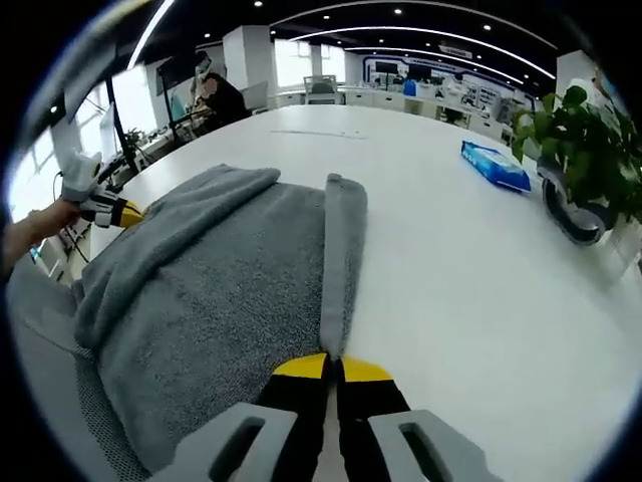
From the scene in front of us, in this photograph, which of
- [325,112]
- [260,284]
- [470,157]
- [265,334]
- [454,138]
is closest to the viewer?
[265,334]

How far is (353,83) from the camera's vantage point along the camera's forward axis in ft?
14.231

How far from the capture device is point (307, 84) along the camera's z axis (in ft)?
6.724

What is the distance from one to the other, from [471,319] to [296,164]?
1.059 ft

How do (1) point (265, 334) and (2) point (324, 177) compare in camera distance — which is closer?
(1) point (265, 334)

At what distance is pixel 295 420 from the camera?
0.053m

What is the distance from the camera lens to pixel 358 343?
12.5cm

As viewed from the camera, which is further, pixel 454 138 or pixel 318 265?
pixel 454 138

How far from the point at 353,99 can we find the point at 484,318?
277.6cm

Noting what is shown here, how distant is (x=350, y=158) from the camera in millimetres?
334

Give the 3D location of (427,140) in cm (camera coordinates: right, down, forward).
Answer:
(25.4, -29.7, 44.6)

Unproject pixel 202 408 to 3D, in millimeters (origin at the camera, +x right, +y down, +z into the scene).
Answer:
(-71, 86, 79)

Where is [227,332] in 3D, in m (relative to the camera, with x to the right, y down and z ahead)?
(-0.063, 0.048, 0.114)

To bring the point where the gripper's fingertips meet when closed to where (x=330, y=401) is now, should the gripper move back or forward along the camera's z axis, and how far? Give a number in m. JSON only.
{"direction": "back", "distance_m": 0.033}

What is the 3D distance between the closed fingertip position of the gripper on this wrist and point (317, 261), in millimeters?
60

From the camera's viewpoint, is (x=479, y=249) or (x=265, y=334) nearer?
(x=265, y=334)

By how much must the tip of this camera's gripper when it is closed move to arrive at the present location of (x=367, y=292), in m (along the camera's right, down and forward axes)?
(0.017, -0.028, 0.024)

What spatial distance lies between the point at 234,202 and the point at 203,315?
0.130 meters

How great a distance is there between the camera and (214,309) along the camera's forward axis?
0.405ft

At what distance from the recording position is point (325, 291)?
0.432 ft

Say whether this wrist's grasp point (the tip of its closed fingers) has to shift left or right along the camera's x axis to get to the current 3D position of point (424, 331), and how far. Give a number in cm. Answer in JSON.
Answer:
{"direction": "right", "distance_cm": 5.4}

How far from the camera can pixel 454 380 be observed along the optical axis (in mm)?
100

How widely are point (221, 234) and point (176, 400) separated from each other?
0.145 metres

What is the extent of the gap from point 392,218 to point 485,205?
15.9cm

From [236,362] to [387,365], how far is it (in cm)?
9.0

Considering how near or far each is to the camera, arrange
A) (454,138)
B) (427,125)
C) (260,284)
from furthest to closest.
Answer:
(427,125), (454,138), (260,284)

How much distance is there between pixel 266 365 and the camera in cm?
10.3
